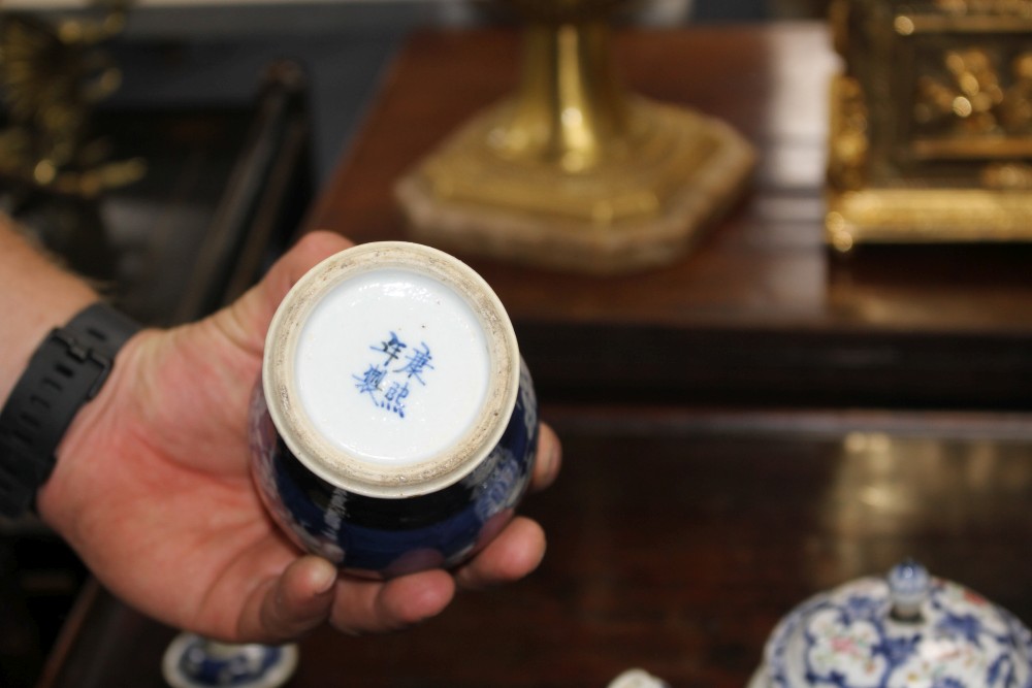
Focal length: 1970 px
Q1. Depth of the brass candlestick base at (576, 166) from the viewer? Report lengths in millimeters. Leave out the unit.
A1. 949

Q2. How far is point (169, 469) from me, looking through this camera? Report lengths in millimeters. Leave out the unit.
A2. 689

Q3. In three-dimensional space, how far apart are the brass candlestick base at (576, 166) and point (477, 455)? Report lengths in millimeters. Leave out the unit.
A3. 421

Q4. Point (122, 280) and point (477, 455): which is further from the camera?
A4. point (122, 280)

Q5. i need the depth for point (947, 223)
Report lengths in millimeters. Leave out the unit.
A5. 907

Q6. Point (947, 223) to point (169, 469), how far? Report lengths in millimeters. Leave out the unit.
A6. 399

